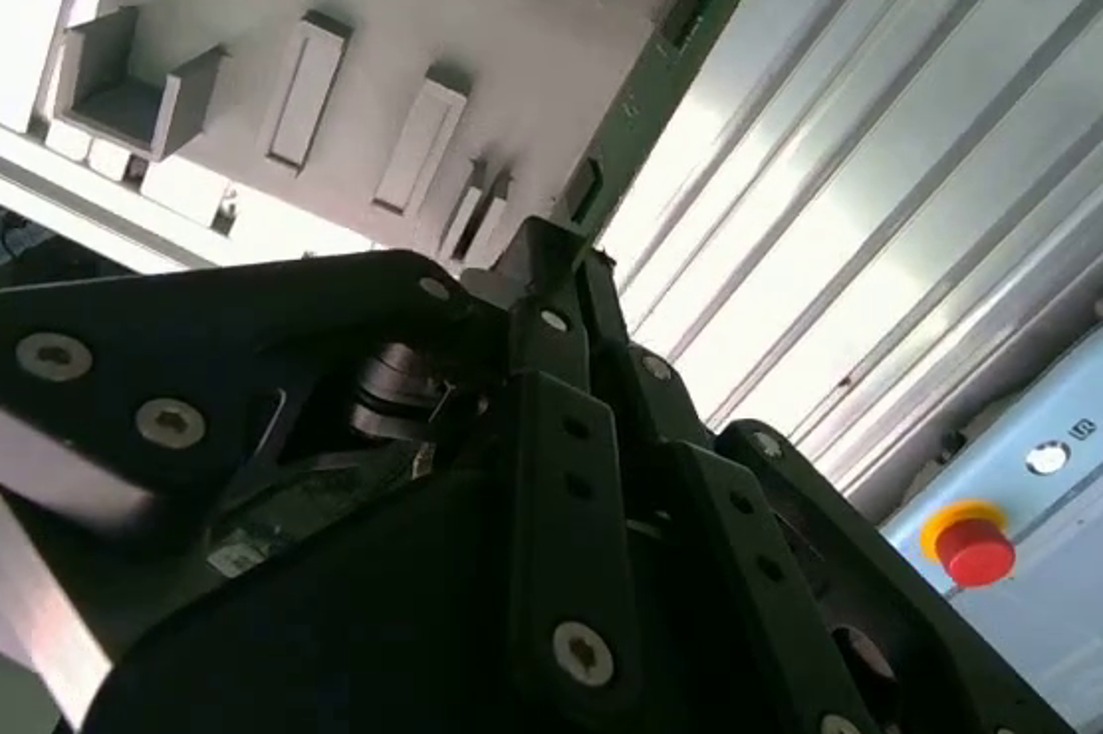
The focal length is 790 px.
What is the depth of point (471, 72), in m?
0.289
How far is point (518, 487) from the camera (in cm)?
7.9
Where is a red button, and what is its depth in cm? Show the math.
Pixel: (977, 556)
Opposite edges: (959, 523), (992, 581)
Size in the image = sqrt((992 - 959)^2 + (581 - 523)^2) = 67 px
Real size ≈ 2.9 cm
Depth = focal length * real size / size in the image = 790 * 2.9 / 67 = 34.2 cm
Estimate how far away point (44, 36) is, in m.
0.296
